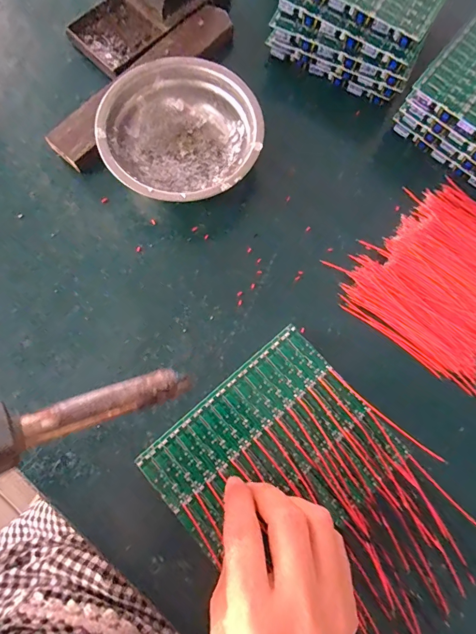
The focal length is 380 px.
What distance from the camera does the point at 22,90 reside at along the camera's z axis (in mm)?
346

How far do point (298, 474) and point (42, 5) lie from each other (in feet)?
1.585

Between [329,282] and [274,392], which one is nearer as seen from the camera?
[274,392]

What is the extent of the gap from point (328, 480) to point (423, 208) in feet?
0.767

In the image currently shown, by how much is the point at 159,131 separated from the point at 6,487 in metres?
0.561

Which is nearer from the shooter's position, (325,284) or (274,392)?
(274,392)

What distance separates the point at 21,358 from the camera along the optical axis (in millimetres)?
293

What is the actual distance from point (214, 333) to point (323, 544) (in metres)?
0.161

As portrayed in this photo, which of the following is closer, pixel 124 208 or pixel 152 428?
pixel 152 428

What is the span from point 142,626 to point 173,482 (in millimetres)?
133

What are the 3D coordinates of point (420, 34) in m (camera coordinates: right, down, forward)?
(0.141, -0.219, 0.296)

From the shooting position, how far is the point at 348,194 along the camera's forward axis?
33.8 centimetres

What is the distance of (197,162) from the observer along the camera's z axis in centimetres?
33.7

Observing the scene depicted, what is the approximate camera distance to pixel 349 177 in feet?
1.128

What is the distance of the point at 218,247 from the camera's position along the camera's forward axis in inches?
12.71

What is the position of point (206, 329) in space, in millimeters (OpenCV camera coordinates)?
(-25, 10, 305)

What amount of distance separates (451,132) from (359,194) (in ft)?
0.278

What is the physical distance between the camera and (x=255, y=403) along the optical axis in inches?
10.97

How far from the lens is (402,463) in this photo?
0.271 metres

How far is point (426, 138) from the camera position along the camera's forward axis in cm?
33.6

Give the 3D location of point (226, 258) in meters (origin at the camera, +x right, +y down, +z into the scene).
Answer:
(-0.010, -0.049, 0.321)
